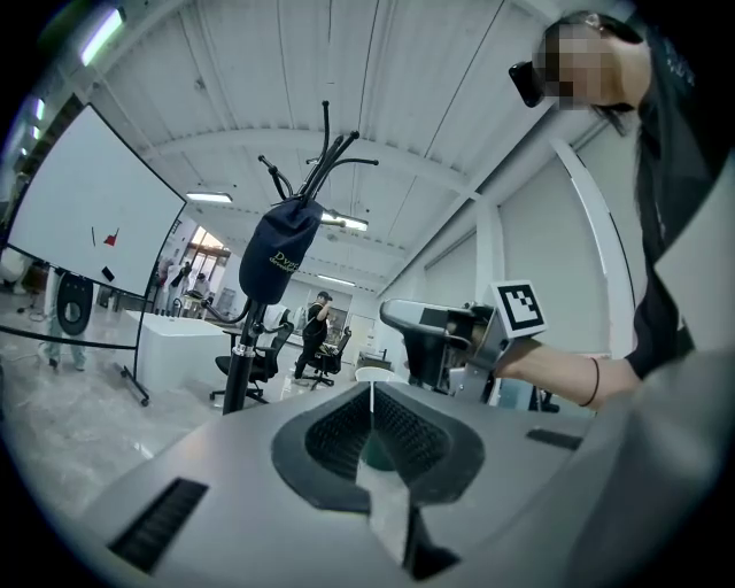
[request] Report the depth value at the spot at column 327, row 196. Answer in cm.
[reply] From where the picture was taken, the spot at column 327, row 196 is about 243.9 centimeters away.
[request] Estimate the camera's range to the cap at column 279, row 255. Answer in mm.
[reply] The depth of the cap at column 279, row 255 is 315 millimeters.
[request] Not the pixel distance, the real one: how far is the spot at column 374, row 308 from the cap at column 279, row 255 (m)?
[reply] The distance separating the spot at column 374, row 308 and the cap at column 279, row 255 is roughly 4.102 meters.
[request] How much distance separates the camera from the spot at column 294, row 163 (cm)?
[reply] From the lens, the spot at column 294, row 163 is about 187.1 centimeters away.
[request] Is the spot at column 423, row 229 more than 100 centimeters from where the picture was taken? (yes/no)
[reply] yes
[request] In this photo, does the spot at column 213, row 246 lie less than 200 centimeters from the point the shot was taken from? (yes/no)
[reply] no
